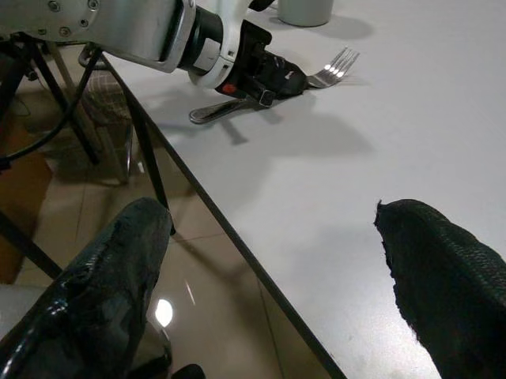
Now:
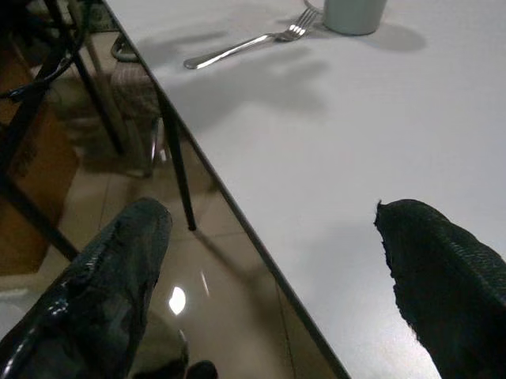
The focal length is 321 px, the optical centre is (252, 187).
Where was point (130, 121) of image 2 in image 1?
[101, 129]
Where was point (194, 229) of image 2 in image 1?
[173, 233]
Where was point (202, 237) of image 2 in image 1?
[182, 240]
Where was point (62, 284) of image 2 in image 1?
on the gripper
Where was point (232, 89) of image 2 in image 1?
hidden
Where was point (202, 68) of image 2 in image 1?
hidden
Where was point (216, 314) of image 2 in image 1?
[200, 316]
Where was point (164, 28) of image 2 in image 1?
hidden
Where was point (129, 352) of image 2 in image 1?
on the gripper
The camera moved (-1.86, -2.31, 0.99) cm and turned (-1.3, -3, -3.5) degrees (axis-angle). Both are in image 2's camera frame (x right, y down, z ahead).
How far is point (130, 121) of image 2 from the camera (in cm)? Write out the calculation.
In image 1: (101, 129)
Lens distortion: small
With the camera's turn undone = (101, 129) rotated by (1.3, 3, 3.5) degrees = (124, 114)
Disparity in y = 114 - 121 = -7 px, too small to triangulate
Estimated depth: about 102.7 cm
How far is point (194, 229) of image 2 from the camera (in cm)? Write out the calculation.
In image 1: (173, 233)
Lens distortion: small
With the camera's turn undone = (173, 233) rotated by (1.3, 3, 3.5) degrees = (188, 221)
Disparity in y = 221 - 229 = -8 px, too small to triangulate
Estimated depth: about 97.9 cm
